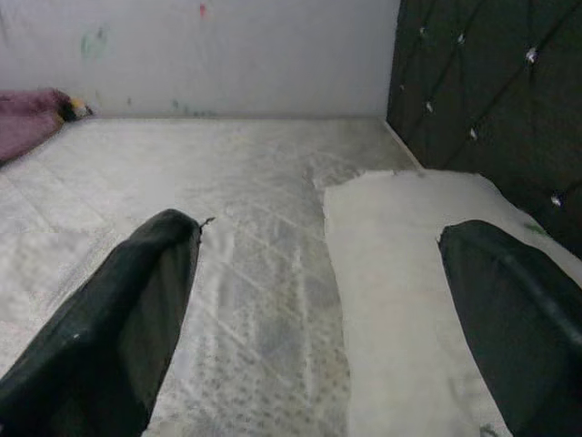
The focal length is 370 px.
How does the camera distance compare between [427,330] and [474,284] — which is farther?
[427,330]

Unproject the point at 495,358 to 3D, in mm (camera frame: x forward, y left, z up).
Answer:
(80, -44, -31)

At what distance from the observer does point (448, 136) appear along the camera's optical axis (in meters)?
0.93

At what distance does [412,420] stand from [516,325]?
1.102 feet

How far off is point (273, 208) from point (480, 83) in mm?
529

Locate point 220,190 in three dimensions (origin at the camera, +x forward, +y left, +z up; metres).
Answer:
(0.976, 0.187, 0.064)

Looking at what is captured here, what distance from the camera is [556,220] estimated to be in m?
0.57

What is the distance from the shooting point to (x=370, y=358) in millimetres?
429

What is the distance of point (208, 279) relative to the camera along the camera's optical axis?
678 mm

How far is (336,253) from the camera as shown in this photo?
2.166 ft

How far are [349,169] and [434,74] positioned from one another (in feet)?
1.12

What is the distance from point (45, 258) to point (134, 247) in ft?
2.64

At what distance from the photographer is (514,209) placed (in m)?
0.59

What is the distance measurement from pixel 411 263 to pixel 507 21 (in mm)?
527

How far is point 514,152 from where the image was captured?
0.67 m

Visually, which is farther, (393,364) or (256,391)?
(256,391)

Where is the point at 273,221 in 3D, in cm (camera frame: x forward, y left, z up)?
(84.8, 4.2, -1.5)

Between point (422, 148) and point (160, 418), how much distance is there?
961 mm

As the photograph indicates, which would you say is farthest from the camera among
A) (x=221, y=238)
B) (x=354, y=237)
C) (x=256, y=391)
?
(x=221, y=238)

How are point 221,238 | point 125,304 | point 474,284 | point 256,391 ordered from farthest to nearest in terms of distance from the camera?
point 221,238
point 256,391
point 474,284
point 125,304

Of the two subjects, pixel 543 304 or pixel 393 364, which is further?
pixel 393 364

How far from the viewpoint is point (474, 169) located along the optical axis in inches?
31.89

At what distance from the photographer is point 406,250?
51.2 cm
